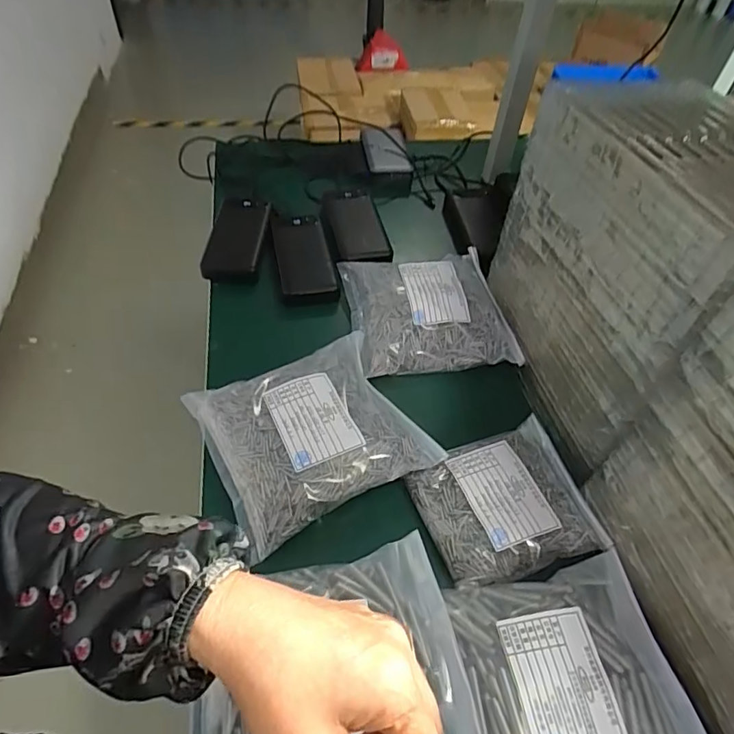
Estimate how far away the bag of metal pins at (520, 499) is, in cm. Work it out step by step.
Edge pixels: (436, 548), (572, 480)
Physical size ≈ 14.3 cm
Size in the image = √((572 − 436)² + (548 − 480)²) = 152 px
Focal length ≈ 520 px
Distance from the camera = focal length × physical size ÷ size in the image = 520 × 14.3 ÷ 152 = 48.9 cm
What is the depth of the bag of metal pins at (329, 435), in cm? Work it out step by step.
Edge pixels: (245, 532), (443, 448)
Physical size ≈ 20.9 cm
Size in the image = √((443 − 245)² + (532 − 448)²) = 215 px
Distance from the camera = focal length × physical size ÷ size in the image = 520 × 20.9 ÷ 215 = 50.5 cm
